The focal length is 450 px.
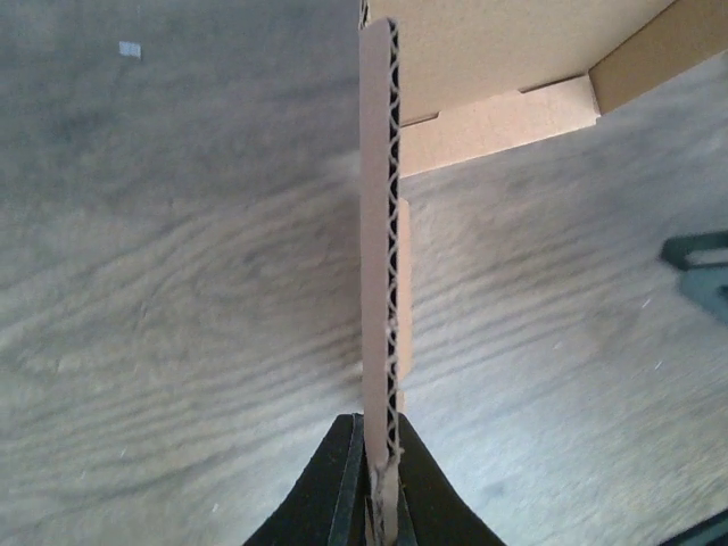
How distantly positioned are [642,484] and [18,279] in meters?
0.462

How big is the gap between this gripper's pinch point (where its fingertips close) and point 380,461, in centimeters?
2.5

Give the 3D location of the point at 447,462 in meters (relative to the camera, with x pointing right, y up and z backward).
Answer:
(0.056, -0.131, -0.313)

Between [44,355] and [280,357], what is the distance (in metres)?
0.146

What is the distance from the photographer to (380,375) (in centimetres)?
7.0

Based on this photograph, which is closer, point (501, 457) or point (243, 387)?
point (243, 387)

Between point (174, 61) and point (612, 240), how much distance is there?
354 mm

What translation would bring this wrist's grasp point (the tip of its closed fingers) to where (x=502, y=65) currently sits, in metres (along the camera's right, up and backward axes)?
(0.063, 0.135, -0.116)

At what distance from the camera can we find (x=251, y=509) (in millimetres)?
289

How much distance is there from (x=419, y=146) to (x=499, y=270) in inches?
4.79

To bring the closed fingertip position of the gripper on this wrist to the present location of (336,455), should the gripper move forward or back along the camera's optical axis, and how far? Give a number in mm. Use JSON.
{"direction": "back", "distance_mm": 24}

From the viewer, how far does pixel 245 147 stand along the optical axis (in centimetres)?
31.1

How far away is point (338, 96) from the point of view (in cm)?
32.6

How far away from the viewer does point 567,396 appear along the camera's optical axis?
33.3 cm

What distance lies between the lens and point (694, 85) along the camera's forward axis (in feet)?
1.240

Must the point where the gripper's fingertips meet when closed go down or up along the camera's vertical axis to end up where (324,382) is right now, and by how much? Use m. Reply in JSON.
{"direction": "down", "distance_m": 0.038}

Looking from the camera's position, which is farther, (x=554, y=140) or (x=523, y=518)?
(x=554, y=140)

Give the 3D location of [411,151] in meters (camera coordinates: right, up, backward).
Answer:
(0.025, 0.074, -0.264)

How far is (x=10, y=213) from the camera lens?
11.11 inches

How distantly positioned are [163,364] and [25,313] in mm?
90

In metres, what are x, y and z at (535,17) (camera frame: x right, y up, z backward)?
(0.065, 0.101, -0.172)

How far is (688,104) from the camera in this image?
375 millimetres

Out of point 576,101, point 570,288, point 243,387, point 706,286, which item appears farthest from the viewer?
point 570,288

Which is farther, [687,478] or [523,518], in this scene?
[687,478]

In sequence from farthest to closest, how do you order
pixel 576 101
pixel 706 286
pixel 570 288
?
pixel 570 288 → pixel 576 101 → pixel 706 286

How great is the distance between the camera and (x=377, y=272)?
0.229 feet

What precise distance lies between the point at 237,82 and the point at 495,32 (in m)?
0.205
